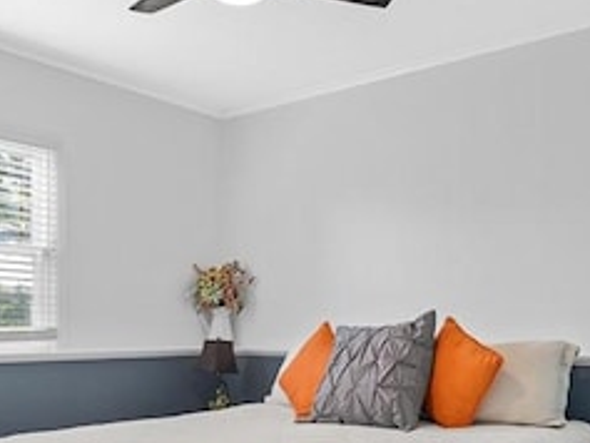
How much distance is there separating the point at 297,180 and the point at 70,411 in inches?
72.3

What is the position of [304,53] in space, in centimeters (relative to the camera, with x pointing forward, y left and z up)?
(401, -8, 84)

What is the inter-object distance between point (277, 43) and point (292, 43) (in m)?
0.07

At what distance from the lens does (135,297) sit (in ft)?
14.7

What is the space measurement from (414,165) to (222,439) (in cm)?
193

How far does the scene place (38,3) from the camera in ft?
11.8

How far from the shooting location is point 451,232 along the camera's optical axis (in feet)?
12.5

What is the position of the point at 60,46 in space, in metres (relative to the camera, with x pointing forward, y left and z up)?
(4.09, 1.13, 0.84)

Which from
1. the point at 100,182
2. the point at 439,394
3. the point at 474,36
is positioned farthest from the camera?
the point at 100,182

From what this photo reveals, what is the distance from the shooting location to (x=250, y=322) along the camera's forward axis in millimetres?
4758

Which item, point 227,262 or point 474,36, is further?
point 227,262

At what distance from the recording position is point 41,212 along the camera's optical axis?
4.21 metres

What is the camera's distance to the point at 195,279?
478 centimetres

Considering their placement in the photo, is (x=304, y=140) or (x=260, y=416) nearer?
(x=260, y=416)

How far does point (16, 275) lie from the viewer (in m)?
4.08

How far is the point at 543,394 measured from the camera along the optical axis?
2.91 m

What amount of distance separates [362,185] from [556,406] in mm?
1811

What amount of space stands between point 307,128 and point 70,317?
5.69 ft

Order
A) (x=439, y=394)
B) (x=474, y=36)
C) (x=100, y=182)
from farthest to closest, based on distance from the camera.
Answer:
(x=100, y=182), (x=474, y=36), (x=439, y=394)

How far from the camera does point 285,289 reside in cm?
458

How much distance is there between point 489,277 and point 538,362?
2.26ft

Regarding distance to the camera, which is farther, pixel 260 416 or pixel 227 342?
pixel 227 342

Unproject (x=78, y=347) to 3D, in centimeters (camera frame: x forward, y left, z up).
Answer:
(420, 116, -71)
